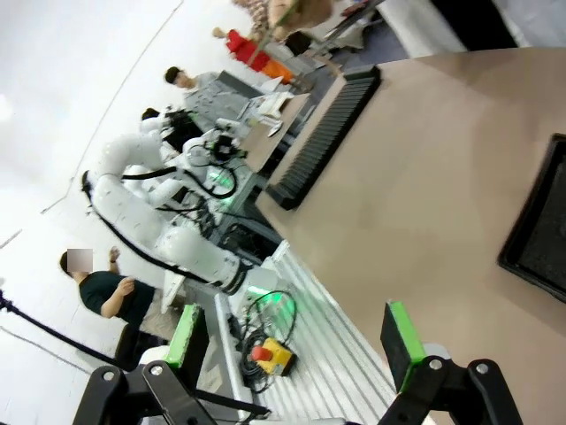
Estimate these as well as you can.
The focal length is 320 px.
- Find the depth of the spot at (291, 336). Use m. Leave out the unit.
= 0.852
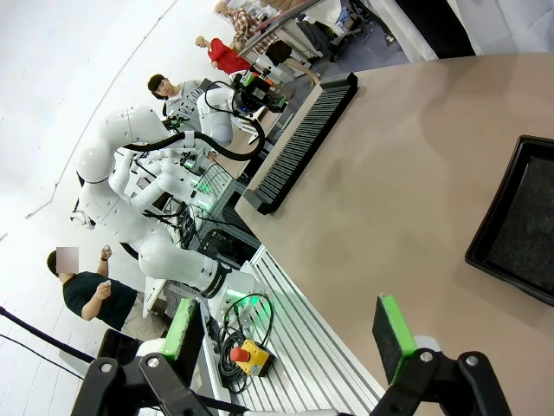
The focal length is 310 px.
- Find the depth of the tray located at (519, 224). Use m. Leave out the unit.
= 0.294
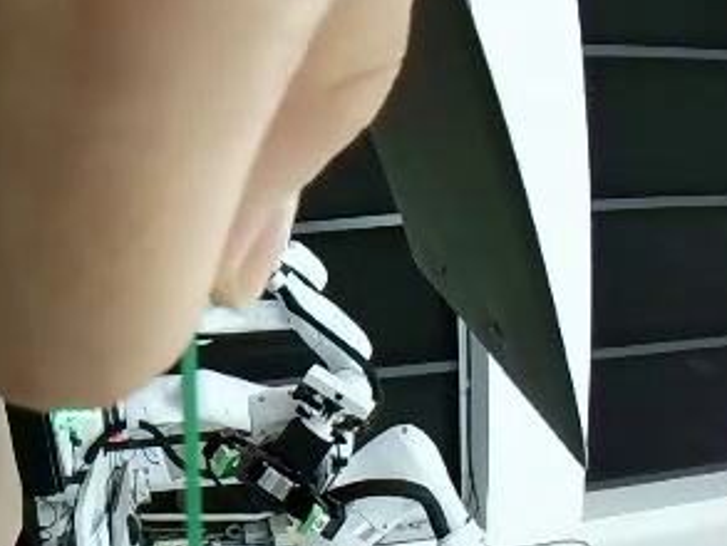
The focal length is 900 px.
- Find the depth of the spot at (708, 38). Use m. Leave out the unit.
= 4.924
